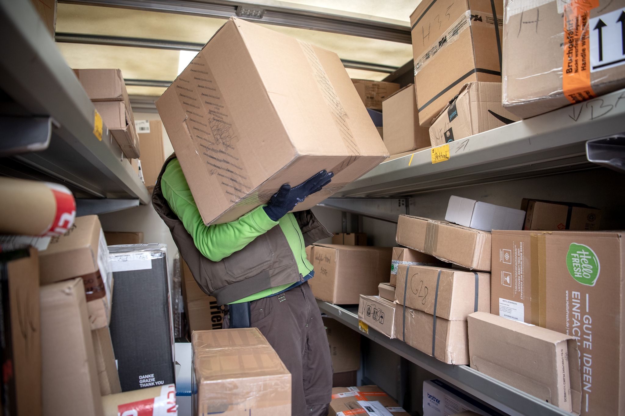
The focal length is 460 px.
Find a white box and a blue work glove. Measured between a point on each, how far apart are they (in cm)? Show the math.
White box: at (483, 215), depth ≈ 134.0 cm
Blue work glove: at (295, 194), depth ≈ 124.8 cm
Difference across the image ≈ 54.8 cm
Depth difference = 134.0 - 124.8 = 9.2 cm
Total distance = √(difference across the image² + depth difference²) = √(54.8² + 9.2²) = 55.6 cm
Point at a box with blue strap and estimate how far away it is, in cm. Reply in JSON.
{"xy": [438, 308], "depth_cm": 127.3}
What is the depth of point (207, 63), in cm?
122.3
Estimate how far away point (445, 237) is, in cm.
135.3
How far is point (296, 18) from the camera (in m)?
1.636
